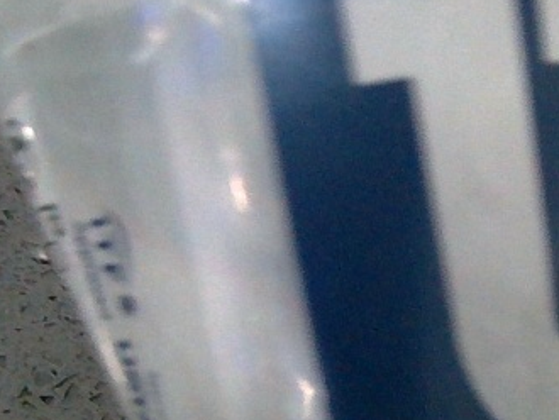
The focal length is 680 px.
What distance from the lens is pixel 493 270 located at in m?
0.063

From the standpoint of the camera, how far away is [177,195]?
0.062 meters

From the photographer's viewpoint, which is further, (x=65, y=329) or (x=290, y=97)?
(x=65, y=329)

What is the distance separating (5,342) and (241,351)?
0.269ft

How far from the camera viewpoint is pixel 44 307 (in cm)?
12.8

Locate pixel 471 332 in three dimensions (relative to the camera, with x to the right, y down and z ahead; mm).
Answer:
(18, 11, 61)

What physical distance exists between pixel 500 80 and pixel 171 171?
3.2 cm

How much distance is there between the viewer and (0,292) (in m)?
0.126

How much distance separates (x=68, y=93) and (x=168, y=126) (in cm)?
1.6

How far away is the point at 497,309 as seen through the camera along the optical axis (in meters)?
0.063

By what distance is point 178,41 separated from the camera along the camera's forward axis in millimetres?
63

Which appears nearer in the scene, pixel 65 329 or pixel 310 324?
pixel 310 324

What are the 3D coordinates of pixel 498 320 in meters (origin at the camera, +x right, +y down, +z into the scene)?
(0.021, 0.011, 0.063)

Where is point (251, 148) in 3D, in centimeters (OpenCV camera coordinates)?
(-0.2, -0.5, 6.0)

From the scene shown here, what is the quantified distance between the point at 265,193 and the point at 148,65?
1.7 centimetres

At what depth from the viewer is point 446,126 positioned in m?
0.061

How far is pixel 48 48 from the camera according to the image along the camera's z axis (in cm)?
7.7

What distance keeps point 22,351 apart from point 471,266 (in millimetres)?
94

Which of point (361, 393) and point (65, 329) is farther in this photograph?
point (65, 329)

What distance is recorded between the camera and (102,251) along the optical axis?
68 millimetres
